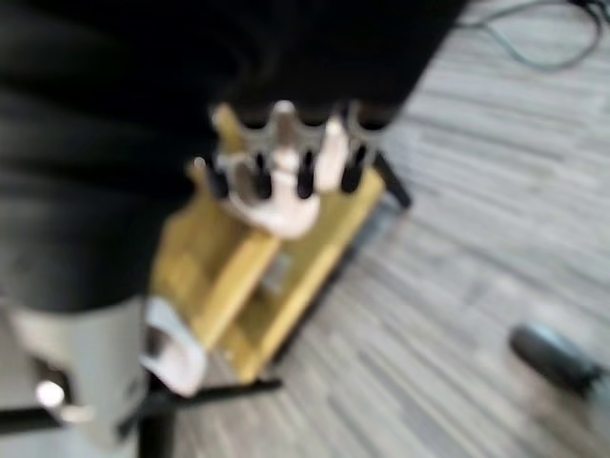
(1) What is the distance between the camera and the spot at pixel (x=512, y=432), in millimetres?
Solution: Depth: 481 millimetres.
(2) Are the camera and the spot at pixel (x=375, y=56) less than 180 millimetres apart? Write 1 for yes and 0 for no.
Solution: 1
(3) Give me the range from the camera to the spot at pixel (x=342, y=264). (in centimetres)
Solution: 73.9 centimetres from the camera.
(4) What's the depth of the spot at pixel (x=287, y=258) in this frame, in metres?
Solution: Roughly 0.689 metres.
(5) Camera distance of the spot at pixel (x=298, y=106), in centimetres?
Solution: Estimated at 9.5 centimetres.
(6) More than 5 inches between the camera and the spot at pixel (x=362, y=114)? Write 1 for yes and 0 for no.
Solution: 0
